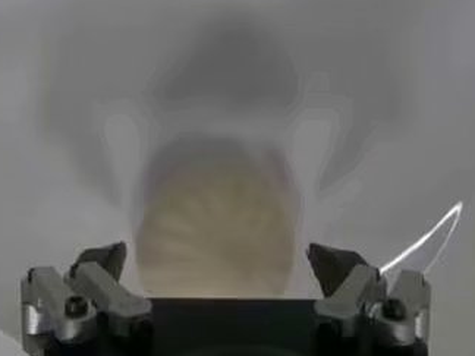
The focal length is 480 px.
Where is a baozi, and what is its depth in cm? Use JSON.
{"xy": [216, 229], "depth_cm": 26.3}
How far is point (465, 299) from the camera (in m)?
0.281
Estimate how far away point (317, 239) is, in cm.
26.9
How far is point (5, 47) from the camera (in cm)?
24.7
